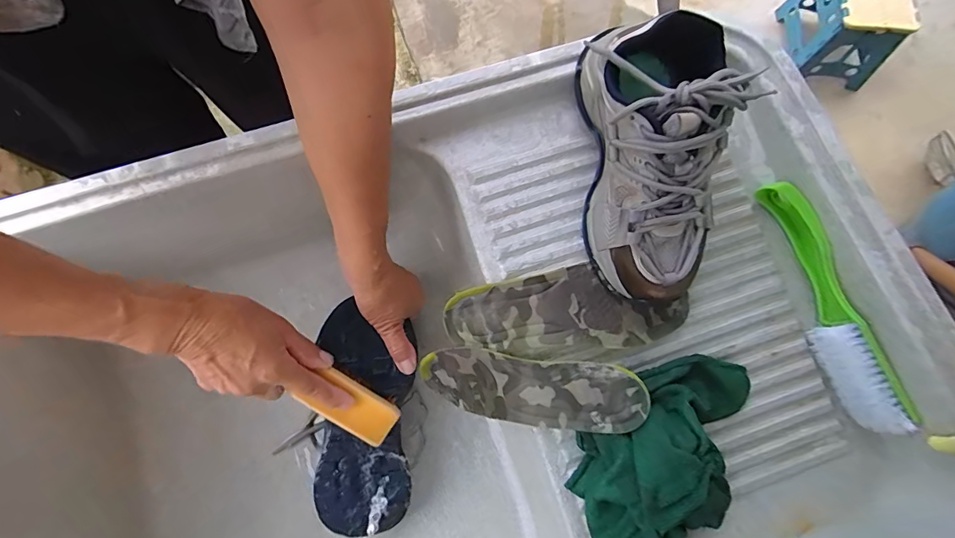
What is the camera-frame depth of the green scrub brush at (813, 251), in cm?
39.1
